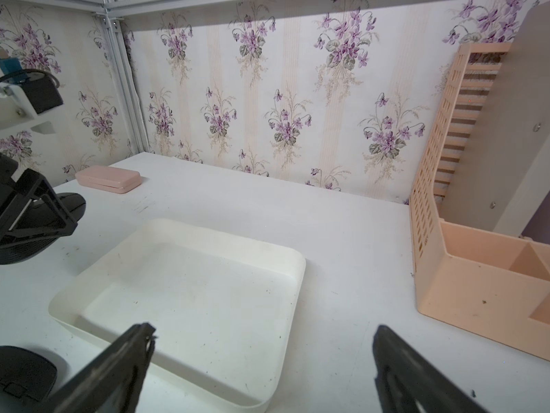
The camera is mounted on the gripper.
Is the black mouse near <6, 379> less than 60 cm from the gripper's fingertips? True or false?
true

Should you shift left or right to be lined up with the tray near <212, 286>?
left

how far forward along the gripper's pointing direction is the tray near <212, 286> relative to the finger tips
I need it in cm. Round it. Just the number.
18

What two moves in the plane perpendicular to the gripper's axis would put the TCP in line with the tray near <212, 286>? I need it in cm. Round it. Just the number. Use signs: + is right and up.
(-6, -15)

